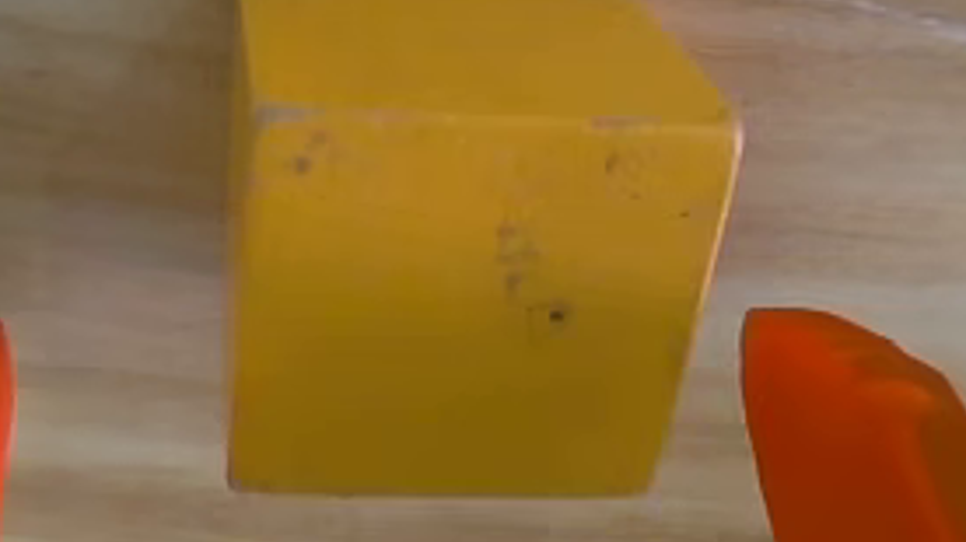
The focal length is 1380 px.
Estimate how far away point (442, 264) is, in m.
0.113
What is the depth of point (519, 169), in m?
0.109
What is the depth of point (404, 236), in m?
0.111
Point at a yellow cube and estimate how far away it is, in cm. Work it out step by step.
Pixel: (467, 232)
Endpoints: (231, 228), (721, 233)
Size in pixels = sqrt((721 - 231)^2 + (233 - 228)^2) = 490 px
Real size: about 4.0 cm
Distance from the camera = focal length * real size / size in pixels = 1380 * 4.0 / 490 = 11.3 cm
